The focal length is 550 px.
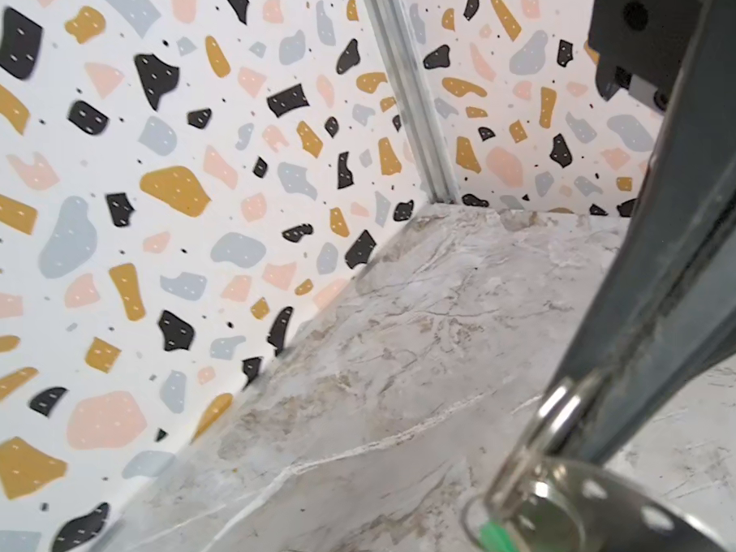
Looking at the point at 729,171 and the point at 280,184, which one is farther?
the point at 280,184

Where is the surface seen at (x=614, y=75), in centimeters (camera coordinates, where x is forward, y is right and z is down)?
(12.6, 6.1, -4.6)

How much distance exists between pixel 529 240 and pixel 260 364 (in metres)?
0.339

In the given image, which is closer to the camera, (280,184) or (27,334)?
(27,334)

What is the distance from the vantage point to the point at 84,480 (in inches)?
21.70

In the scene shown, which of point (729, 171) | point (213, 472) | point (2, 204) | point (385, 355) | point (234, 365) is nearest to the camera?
point (729, 171)

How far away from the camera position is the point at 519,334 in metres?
0.517

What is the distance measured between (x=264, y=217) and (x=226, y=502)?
0.285 metres

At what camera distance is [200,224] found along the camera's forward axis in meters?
0.605

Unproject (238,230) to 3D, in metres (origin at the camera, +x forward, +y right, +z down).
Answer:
(0.636, -0.127, -0.042)

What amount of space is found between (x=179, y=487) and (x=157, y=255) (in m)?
0.202

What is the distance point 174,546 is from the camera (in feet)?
1.600

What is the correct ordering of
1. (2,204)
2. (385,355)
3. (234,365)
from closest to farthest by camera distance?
(2,204) → (385,355) → (234,365)

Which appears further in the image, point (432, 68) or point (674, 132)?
point (432, 68)

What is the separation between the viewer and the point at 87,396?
1.796ft

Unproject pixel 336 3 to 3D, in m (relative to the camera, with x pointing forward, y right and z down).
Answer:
(0.698, -0.027, -0.300)

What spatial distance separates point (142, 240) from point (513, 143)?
45.1 cm

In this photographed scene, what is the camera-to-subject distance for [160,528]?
0.509 meters

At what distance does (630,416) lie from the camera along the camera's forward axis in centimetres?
6.4

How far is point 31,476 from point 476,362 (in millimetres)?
381

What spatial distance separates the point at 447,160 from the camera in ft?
2.690

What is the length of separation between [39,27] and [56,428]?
0.300m

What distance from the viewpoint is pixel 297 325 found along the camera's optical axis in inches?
27.46
